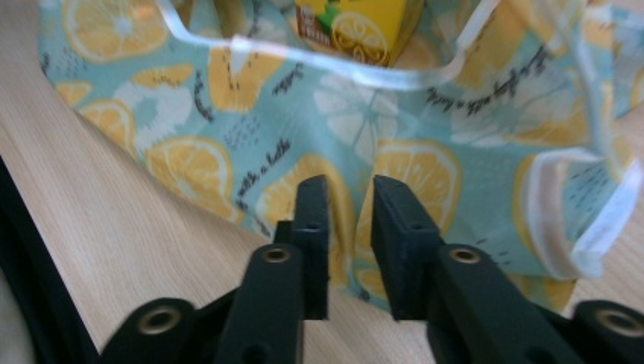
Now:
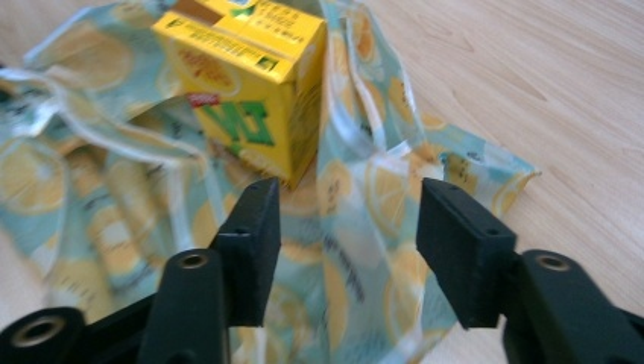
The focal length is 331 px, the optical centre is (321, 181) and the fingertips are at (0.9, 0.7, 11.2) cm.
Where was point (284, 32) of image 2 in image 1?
out of view
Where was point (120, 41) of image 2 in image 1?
out of view
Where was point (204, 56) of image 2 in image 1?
out of view
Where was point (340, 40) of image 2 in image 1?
out of view
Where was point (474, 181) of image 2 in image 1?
[618, 48]
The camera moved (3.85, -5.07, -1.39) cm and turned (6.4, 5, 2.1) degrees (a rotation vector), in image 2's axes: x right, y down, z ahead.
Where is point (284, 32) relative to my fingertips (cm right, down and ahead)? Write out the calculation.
Same point in image 1: out of view, so can't triangulate
Depth ≈ 13.6 cm
Right of the camera = (x - centre x) * depth / focal length = (284 - 321) * 13.6 / 331 = -1.5 cm
Down from the camera = (y - centre y) * depth / focal length = (32 - 181) * 13.6 / 331 = -6.1 cm
From the fingertips = (right, down, depth) - fingertips = (-1.5, -6.1, 13.6) - (0.9, 0.7, 11.2) = (-2.4, -6.8, 2.4) cm
Between the fingers? no
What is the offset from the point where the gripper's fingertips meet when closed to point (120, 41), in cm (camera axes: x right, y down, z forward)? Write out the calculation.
Same point in image 1: out of view, so can't triangulate
Depth ≈ 20.2 cm
Right of the camera = (x - centre x) * depth / focal length = (120 - 321) * 20.2 / 331 = -12.3 cm
Down from the camera = (y - centre y) * depth / focal length = (41 - 181) * 20.2 / 331 = -8.5 cm
From the fingertips = (right, down, depth) - fingertips = (-12.3, -8.5, 20.2) - (0.9, 0.7, 11.2) = (-13.2, -9.2, 9.0) cm
Between the fingers? no
